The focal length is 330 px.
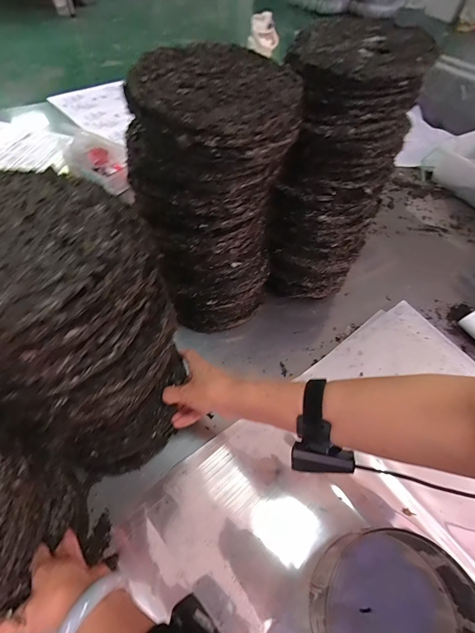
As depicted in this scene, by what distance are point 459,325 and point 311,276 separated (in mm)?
370

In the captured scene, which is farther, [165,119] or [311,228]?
[311,228]

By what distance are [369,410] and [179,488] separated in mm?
317

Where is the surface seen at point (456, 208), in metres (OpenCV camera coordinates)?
(0.711, -0.351, 1.079)

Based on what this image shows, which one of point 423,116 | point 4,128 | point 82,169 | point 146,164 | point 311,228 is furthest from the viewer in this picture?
point 423,116

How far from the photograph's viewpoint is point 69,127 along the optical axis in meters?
1.124

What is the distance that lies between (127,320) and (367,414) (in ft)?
0.780

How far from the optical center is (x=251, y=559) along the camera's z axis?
18.00 inches

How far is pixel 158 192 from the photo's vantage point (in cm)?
42.9

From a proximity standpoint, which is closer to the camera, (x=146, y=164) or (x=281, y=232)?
(x=146, y=164)

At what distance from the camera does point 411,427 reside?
11.65 inches

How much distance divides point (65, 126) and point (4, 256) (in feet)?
3.779

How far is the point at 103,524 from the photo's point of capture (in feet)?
1.585

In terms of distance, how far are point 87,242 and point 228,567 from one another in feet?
1.470

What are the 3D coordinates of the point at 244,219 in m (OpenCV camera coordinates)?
(0.010, -0.135, 0.464)

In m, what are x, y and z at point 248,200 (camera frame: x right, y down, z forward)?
(0.015, -0.159, 0.455)

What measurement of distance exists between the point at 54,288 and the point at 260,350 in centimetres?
48.4

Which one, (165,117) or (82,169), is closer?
(165,117)

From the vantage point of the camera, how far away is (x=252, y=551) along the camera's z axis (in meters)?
0.470

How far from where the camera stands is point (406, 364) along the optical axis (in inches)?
25.63

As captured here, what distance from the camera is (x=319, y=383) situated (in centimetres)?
41.1

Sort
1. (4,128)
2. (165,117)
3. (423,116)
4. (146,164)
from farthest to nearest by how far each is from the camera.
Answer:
(423,116), (4,128), (146,164), (165,117)

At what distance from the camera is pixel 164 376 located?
0.462 metres
